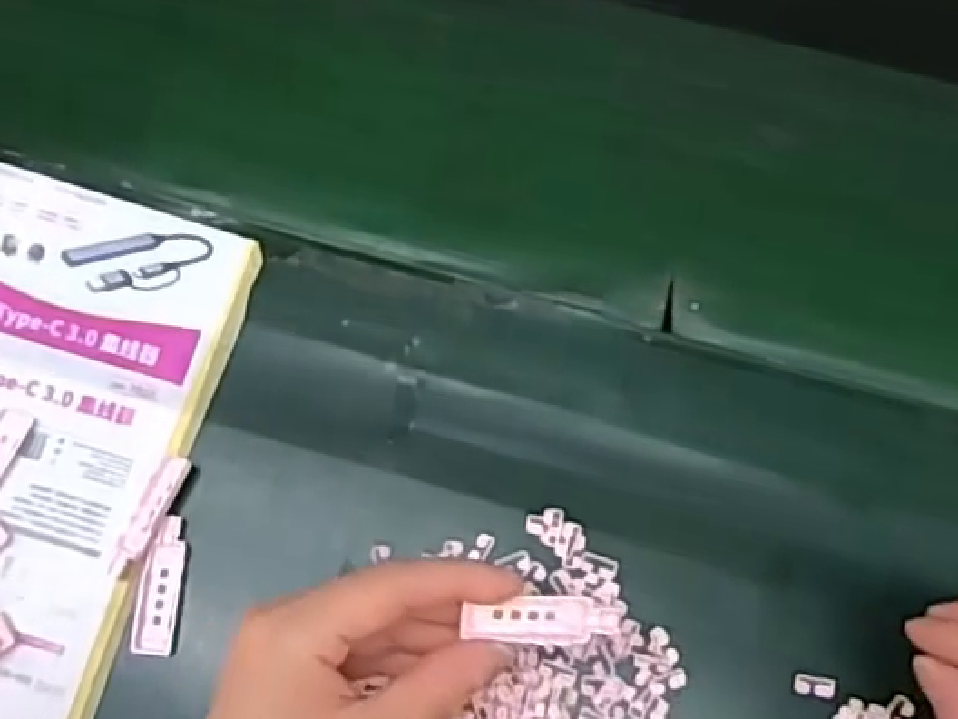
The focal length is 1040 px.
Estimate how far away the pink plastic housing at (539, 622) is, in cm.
35.4
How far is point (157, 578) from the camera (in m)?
0.42
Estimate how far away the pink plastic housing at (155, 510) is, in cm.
42.2
